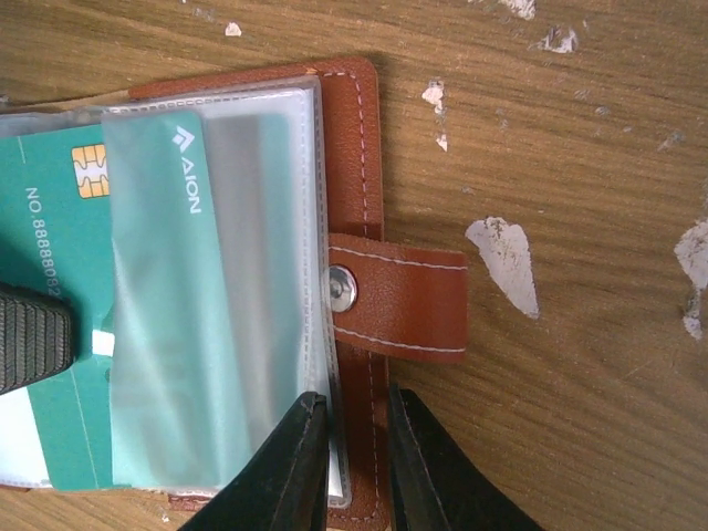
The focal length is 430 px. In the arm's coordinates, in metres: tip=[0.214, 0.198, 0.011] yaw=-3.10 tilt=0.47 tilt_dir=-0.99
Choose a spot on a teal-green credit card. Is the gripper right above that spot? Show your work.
Teal-green credit card: at (55, 209)
Spot straight below the gripper: (357, 416)
Error right in the picture ≈ -0.067 m
Error up in the picture ≈ 0.046 m
Picture right, in the arm's axes = (cos(yaw), sin(yaw)) = (cos(-3.10), sin(-3.10)) = (-0.999, -0.042)
Picture up, in the arm's axes = (-sin(yaw), cos(yaw)) = (0.042, -0.999)
Move = error right * picture right + error up * picture up = -0.067 * (-0.999, -0.042) + 0.046 * (0.042, -0.999) = (0.069, -0.043) m
New position = tip + move = (0.214, 0.198) + (0.069, -0.043) = (0.283, 0.155) m
Distance to move = sqrt(0.069^2 + (-0.043)^2) = 0.081 m
Lined up (within 0.02 m)? 0.081 >= 0.02, so no
